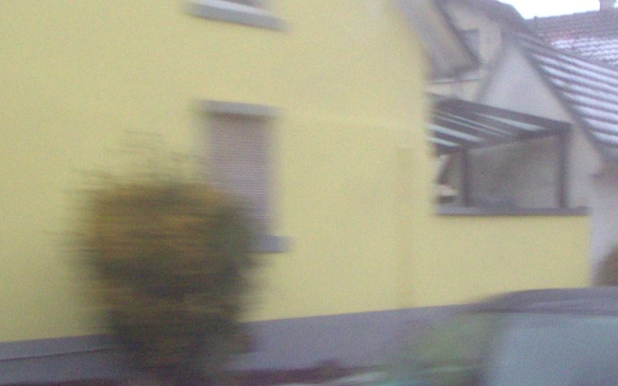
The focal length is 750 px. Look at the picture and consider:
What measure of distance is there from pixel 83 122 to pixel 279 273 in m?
2.82

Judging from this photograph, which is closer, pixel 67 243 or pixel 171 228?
pixel 171 228

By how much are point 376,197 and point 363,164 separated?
0.46 metres

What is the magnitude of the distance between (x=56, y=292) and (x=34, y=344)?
55cm

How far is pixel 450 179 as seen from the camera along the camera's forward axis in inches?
590

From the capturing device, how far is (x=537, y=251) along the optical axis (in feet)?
37.0

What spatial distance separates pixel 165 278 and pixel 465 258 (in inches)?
214

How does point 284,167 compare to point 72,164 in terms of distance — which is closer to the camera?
point 72,164

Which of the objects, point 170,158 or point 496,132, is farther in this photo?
point 496,132

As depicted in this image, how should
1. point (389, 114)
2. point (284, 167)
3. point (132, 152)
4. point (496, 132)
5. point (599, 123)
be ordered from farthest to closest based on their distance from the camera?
point (496, 132) → point (599, 123) → point (389, 114) → point (284, 167) → point (132, 152)

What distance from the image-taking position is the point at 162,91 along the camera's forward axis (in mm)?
8770

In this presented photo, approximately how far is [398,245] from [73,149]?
14.6 feet

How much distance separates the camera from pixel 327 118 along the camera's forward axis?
9.91 meters

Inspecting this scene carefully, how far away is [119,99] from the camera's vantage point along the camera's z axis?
27.9 feet

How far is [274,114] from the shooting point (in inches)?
369

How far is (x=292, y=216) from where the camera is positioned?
956cm

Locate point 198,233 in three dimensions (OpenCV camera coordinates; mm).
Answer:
(-992, 372, 6981)

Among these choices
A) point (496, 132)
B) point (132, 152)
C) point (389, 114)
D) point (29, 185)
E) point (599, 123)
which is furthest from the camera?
point (496, 132)

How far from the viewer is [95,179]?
26.8 ft

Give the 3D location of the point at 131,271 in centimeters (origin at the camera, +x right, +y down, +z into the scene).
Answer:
(-156, 68, 681)

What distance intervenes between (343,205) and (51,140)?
365cm

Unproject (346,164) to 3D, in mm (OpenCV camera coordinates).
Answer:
(527, -364, 10032)

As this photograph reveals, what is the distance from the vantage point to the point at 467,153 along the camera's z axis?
14.1 metres
